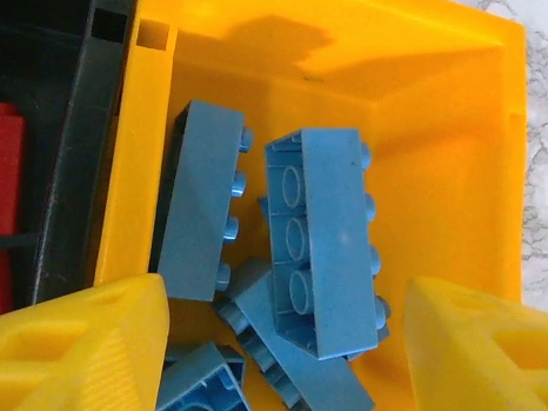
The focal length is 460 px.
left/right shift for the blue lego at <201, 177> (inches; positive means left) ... +1
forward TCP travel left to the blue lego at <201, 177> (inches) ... 2
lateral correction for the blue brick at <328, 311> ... right
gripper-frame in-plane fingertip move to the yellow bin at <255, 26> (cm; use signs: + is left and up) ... +1, +4
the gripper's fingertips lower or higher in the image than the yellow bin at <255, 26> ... lower
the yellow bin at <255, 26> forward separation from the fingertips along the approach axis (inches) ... 3
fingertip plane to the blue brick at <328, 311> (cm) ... 2
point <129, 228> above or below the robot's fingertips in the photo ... above
